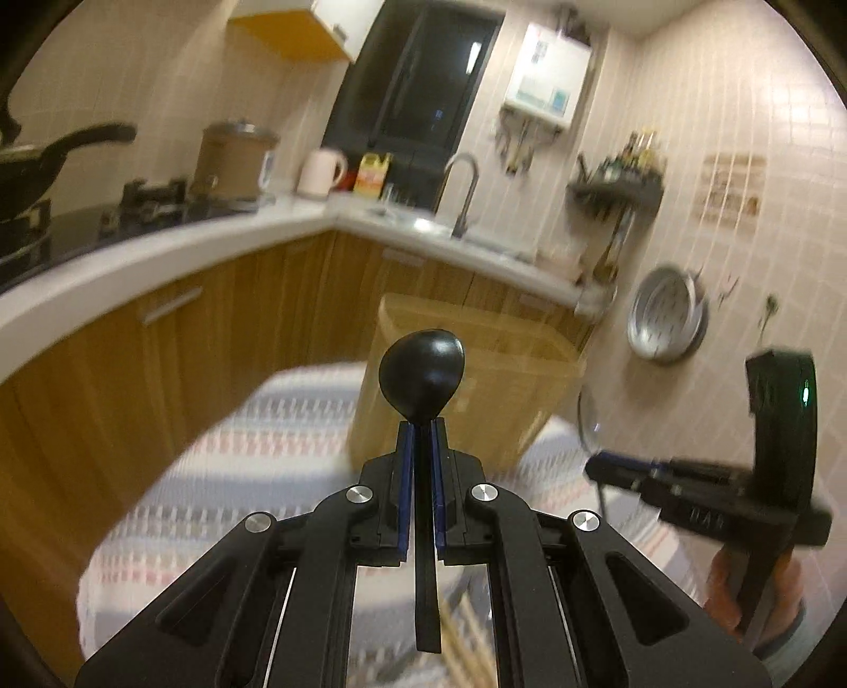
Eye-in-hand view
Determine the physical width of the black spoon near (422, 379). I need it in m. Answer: 0.032 m
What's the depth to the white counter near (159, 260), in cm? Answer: 31.9 cm
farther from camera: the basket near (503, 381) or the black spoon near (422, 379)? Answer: the basket
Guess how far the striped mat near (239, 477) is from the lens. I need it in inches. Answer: 9.0 in
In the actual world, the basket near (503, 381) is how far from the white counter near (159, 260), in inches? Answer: 17.7 in
